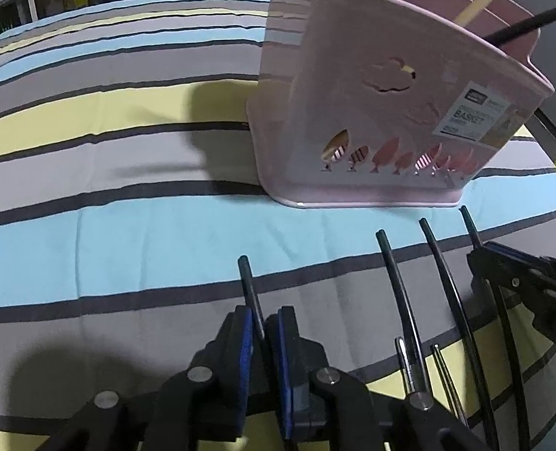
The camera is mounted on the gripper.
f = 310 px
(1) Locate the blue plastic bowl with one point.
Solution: Not in the image.
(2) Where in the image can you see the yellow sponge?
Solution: Not in view.
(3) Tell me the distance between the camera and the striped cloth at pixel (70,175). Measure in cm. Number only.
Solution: 13.4
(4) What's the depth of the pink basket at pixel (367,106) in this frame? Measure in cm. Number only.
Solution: 11.1
